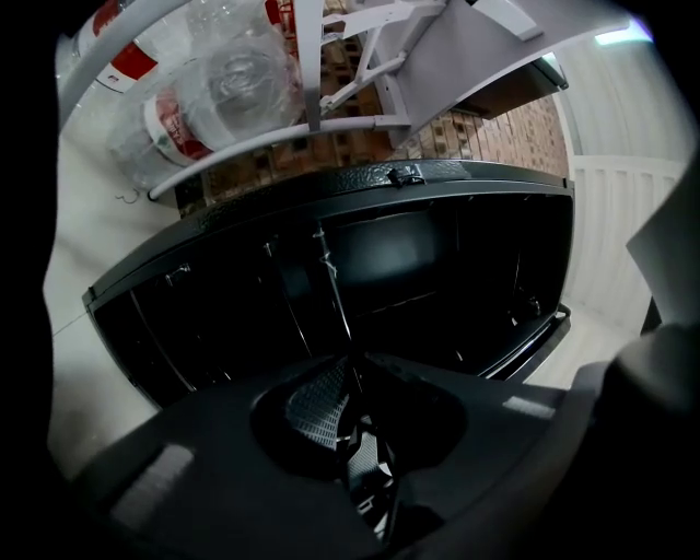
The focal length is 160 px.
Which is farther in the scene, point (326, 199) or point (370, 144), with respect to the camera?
point (370, 144)

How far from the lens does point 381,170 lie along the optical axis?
0.115 meters

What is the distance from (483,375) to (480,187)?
329 mm

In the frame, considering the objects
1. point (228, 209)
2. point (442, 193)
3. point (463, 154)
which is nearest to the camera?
point (228, 209)

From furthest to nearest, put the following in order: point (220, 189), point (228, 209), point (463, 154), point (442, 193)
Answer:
point (463, 154) > point (220, 189) > point (442, 193) > point (228, 209)

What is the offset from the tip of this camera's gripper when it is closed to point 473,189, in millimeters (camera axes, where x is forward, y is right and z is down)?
(20, 111, -136)

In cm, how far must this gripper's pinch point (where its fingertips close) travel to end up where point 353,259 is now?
35.4

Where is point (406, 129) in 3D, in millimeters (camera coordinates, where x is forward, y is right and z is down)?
(349, 148, -391)

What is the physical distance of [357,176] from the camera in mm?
114

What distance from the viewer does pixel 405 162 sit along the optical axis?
0.378 ft

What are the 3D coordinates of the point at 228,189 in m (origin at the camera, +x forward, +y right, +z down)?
(0.427, -0.400, -0.274)

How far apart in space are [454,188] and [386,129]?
367mm

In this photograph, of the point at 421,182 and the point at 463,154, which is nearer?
the point at 421,182

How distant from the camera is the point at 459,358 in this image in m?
0.289

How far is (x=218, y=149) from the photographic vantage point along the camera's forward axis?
11.16 inches

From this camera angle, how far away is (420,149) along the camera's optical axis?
470mm

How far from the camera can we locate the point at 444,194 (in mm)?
128

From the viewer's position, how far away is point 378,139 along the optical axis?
1.461 ft

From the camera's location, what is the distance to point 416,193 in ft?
0.408

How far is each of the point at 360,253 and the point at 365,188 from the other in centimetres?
33.1

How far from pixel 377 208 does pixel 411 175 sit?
0.038 m

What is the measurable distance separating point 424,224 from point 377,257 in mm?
174

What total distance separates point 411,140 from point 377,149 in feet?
0.437

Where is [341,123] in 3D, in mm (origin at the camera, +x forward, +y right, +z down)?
(307, -23, -355)

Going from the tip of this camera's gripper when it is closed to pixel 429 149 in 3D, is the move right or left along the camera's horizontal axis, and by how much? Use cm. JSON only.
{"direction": "right", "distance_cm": 26.8}

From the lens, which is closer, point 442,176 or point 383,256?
point 442,176
